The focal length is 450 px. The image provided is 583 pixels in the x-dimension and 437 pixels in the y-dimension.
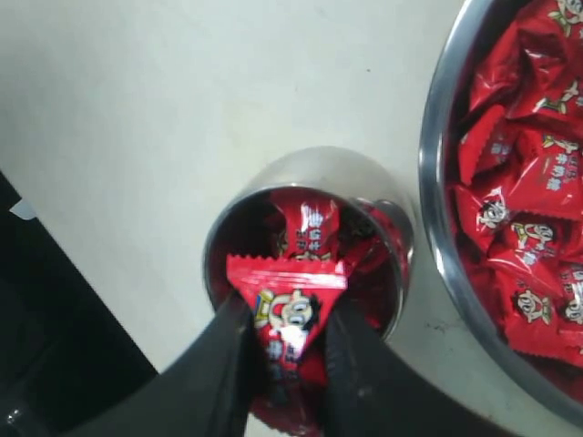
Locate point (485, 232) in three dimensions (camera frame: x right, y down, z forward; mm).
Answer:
(79, 13, 182)

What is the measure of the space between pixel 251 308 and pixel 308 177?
0.181ft

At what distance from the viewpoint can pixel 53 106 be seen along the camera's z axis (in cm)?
24.6

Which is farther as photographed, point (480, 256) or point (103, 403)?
point (103, 403)

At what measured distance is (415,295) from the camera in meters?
0.22

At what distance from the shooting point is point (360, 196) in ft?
0.48

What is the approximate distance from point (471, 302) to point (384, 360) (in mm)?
106

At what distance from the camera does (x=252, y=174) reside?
22.5cm

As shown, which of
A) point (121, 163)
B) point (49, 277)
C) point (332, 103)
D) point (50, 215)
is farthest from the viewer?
point (49, 277)

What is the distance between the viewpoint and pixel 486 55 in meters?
0.16

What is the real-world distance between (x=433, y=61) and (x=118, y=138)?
162 millimetres

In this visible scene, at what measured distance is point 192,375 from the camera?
7.5cm

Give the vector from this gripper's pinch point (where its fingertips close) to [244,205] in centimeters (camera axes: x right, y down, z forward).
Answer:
(-1.5, -3.0, 2.9)

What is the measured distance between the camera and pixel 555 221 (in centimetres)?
18.4

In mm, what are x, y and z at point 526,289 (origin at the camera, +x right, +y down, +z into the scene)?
(94, 36, 180)

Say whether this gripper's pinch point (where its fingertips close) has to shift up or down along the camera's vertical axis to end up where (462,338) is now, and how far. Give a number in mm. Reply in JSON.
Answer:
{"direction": "down", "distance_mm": 34}

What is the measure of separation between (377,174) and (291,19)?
0.08 metres

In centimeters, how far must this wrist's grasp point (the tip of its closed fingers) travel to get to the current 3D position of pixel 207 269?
4.3

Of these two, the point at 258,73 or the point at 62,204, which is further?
the point at 62,204

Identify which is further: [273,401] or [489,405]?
[489,405]

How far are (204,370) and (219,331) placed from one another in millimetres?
14

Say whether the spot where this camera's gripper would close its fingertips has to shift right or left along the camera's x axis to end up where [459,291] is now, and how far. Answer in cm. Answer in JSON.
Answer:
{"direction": "right", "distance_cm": 6.6}

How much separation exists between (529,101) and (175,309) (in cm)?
20.5

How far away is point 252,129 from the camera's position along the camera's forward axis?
8.62 inches

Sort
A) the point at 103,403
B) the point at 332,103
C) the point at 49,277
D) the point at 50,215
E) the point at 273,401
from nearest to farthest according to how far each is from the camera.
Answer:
the point at 273,401
the point at 332,103
the point at 50,215
the point at 103,403
the point at 49,277

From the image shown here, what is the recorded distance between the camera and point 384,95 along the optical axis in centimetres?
19.9

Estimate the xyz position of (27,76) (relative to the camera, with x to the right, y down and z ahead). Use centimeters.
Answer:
(-14.2, -6.7, 24.6)
